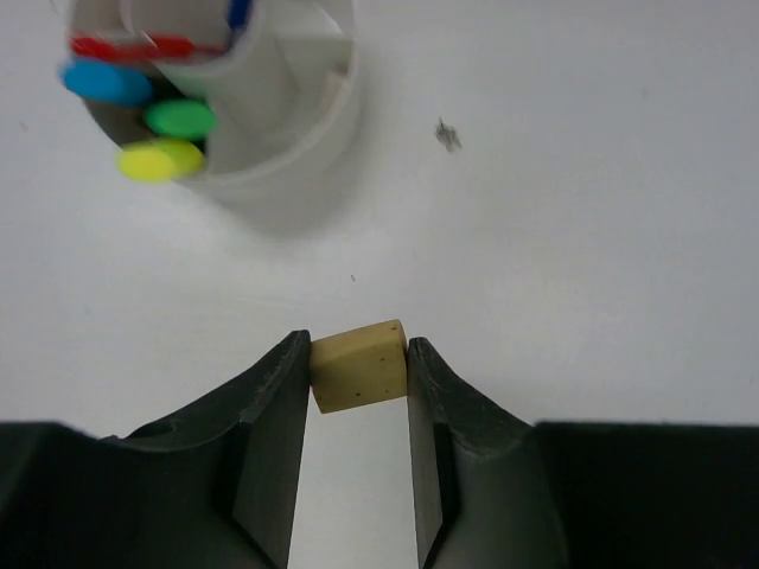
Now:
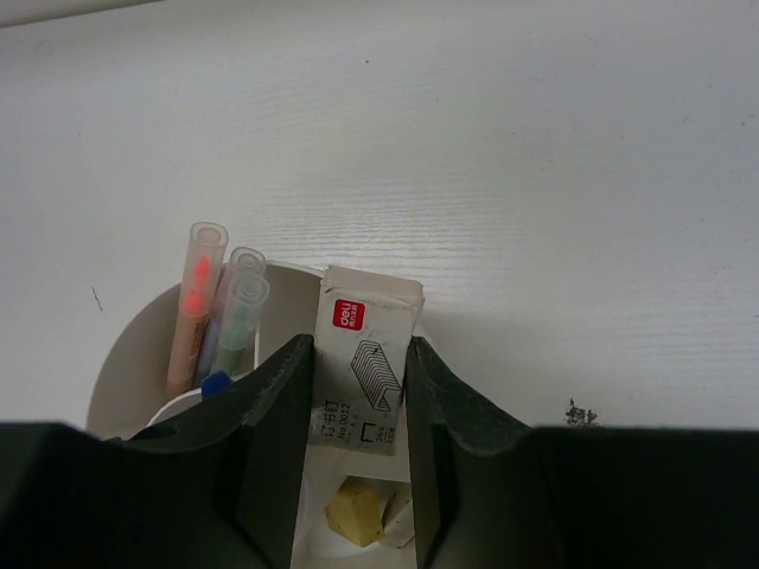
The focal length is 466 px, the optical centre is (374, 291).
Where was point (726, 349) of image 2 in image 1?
[547, 93]
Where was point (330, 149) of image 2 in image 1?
out of view
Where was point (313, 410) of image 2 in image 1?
moved
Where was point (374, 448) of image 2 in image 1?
moved
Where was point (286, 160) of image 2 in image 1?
out of view
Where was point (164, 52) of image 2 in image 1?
out of view
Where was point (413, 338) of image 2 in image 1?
on the gripper
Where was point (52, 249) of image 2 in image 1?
out of view
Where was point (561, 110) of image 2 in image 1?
out of view
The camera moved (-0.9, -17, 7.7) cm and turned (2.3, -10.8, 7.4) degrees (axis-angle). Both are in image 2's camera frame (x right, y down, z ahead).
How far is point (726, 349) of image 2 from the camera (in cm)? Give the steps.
Same point in image 1: (547, 93)
Lens distortion: small
Corrected for the turn = (547, 93) rotated by (-2.3, 10.8, -7.4) degrees = (622, 71)
Parallax in y = 71 − 349 = -278 px
Pixels from centre = 71 − 291 = -220 px
Depth = (focal length × move down − pixels from centre × move ahead) / parallax = (466 × (-17) − (-220) × 7.7) / (-278) = (-7922 − (-1694)) / (-278) = -6228 / (-278) = 22.4 cm
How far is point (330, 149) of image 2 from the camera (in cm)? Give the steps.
Same point in image 1: out of view, so can't triangulate
Depth ≈ 26.1 cm
